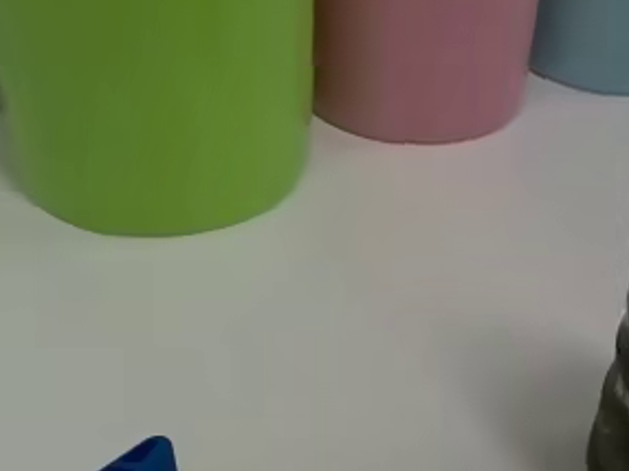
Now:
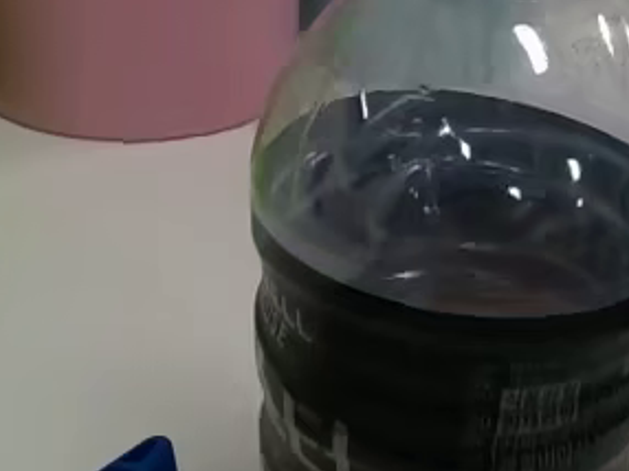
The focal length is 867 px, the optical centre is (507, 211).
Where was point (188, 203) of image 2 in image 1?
[467, 196]
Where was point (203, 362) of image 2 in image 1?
[507, 312]
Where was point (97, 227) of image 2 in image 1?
[412, 212]
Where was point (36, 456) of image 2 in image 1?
[424, 365]
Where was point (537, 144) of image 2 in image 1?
out of view
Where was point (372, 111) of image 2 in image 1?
out of view
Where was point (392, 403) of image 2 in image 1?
out of view
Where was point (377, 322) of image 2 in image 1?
out of view
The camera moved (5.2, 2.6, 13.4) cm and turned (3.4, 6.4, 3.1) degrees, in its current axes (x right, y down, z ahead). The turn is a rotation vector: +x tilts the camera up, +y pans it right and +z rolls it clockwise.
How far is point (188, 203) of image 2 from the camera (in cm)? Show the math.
In image 1: (467, 196)
Lens distortion: small
With the camera's turn undone = (467, 196) rotated by (-3.4, -6.4, -3.1) degrees = (370, 252)
Parallax in x = 370 − 188 = 182 px
Pixels from centre = 370 − 507 = -137 px
Depth = (focal length × move right − pixels from centre × move ahead) ÷ parallax = (867 × 5.2 − (-137) × 13.4) ÷ 182 = (4508.4 − (-1835.8)) ÷ 182 = 6344.2 ÷ 182 = 34.9 cm
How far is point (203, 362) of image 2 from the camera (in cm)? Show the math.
In image 1: (507, 312)
Lens distortion: small
With the camera's turn undone = (507, 312) rotated by (-3.4, -6.4, -3.1) degrees = (416, 368)
Parallax in x = 416 − 203 = 213 px
Pixels from centre = 416 − 507 = -91 px
Depth = (focal length × move right − pixels from centre × move ahead) ÷ parallax = (867 × 5.2 − (-91) × 13.4) ÷ 213 = (4508.4 − (-1219.4)) ÷ 213 = 5727.8 ÷ 213 = 26.9 cm
